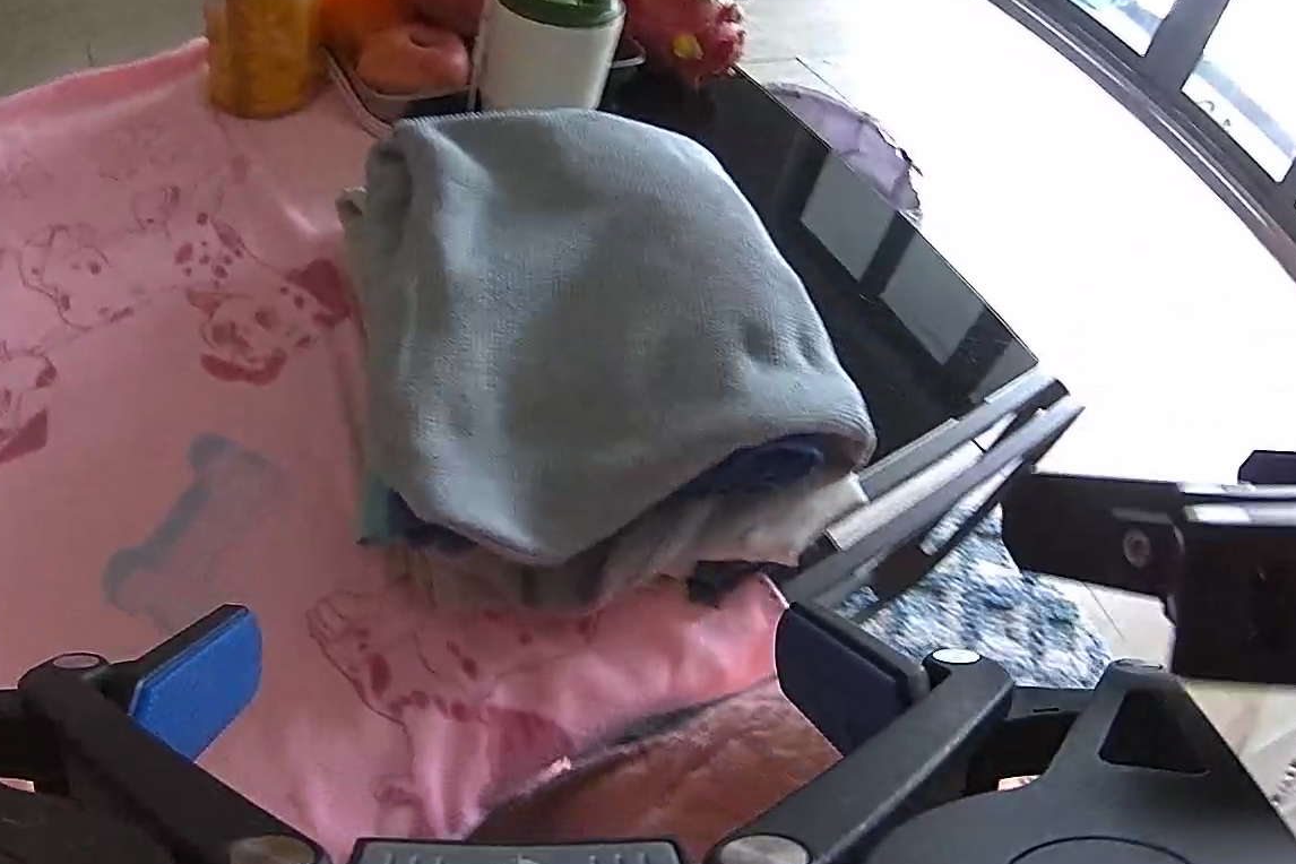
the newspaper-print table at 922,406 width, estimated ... no newspaper-print table in view
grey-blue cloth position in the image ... 573,317
